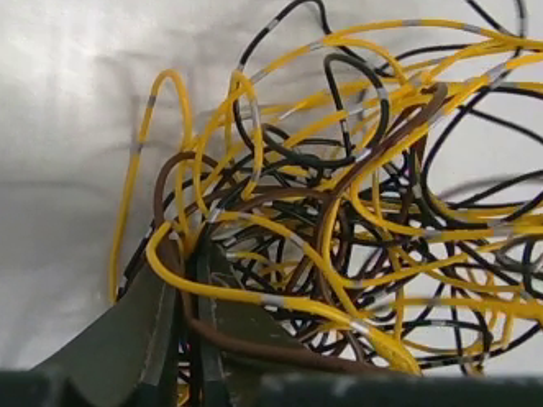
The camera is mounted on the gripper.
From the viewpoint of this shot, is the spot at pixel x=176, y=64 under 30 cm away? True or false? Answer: True
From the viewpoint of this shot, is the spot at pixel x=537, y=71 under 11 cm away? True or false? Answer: False
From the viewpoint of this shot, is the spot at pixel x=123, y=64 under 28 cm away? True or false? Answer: True
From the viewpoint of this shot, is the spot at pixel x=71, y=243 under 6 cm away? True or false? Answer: False
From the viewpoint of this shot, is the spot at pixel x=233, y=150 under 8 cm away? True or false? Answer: False
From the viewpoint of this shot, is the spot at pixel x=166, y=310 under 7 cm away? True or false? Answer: False
